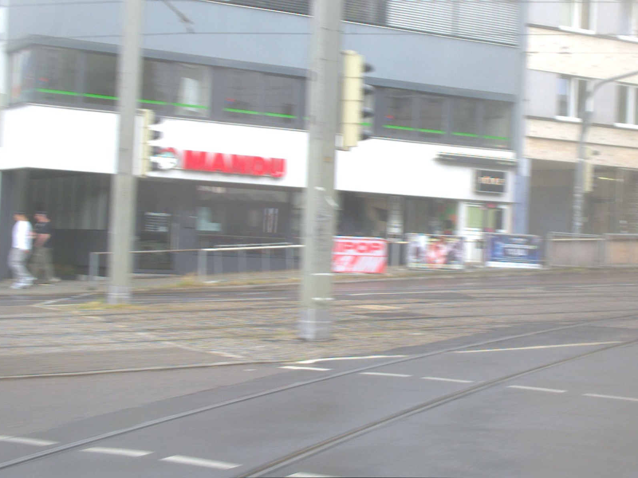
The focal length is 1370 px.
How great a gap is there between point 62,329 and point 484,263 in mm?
19789

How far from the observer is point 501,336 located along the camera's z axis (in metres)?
16.6

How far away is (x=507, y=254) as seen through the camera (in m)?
36.6

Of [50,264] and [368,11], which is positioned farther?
[368,11]

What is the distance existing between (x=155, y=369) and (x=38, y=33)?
2165 cm

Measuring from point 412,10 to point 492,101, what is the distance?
377cm

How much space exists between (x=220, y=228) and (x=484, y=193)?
8061 mm

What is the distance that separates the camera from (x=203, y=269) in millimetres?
36930

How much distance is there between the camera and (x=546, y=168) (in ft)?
149

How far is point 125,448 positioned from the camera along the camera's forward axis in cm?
886

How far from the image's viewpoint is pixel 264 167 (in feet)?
118

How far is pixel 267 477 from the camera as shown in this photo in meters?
7.99

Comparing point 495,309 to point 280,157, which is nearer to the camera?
point 495,309

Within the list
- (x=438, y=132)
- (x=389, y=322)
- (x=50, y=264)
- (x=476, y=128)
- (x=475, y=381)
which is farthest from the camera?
(x=476, y=128)

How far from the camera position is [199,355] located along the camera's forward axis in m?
14.3

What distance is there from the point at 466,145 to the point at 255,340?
79.8 ft

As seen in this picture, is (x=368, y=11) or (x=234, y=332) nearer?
(x=234, y=332)

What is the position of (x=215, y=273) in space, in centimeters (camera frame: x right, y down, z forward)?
(-249, 82, 3288)

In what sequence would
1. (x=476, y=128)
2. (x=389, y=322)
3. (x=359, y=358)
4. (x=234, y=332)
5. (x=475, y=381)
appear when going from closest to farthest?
(x=475, y=381)
(x=359, y=358)
(x=234, y=332)
(x=389, y=322)
(x=476, y=128)

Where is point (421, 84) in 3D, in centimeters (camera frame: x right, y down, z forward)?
(292, -438, 3880)

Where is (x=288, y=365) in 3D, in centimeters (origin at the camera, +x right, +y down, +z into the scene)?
(-30, 124, 1345)

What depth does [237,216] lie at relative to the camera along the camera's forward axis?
41.6 metres

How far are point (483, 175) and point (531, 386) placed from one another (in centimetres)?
2821
